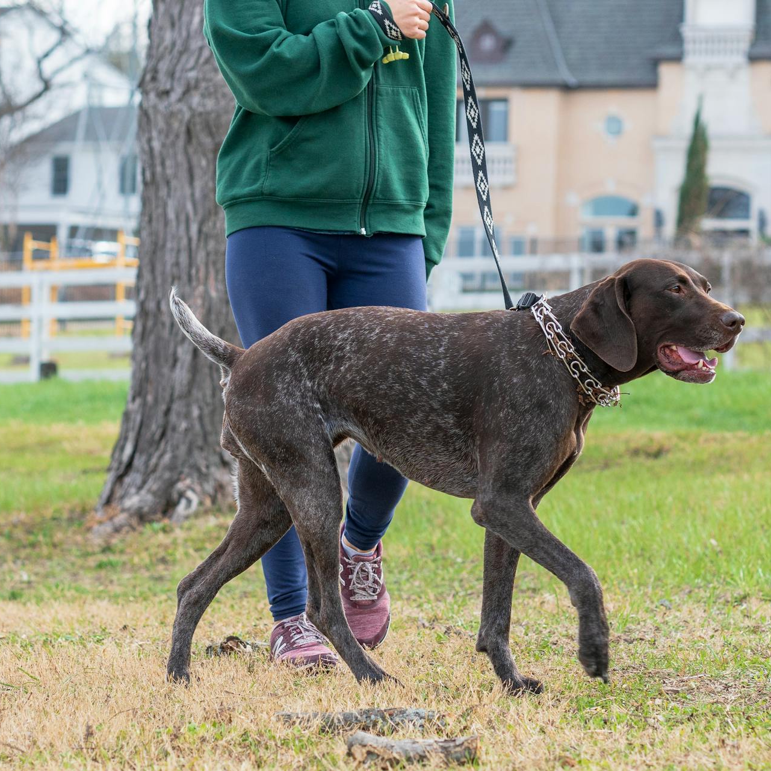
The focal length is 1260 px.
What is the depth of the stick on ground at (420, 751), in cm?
305.5
